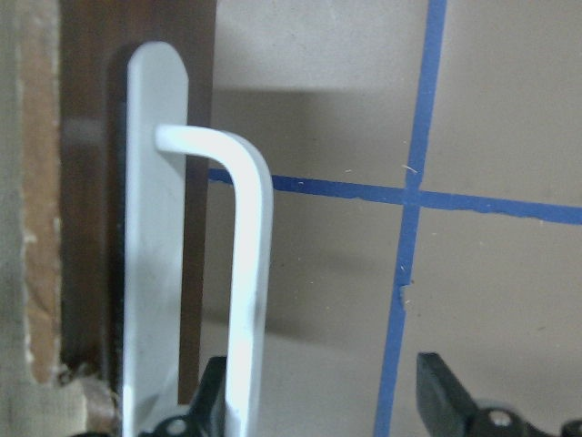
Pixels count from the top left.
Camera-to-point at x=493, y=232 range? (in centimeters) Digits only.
24.2
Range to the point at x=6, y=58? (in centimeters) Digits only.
13.0
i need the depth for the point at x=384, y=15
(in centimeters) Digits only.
24.3
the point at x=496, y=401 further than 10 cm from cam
Yep
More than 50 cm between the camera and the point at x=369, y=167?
Nope
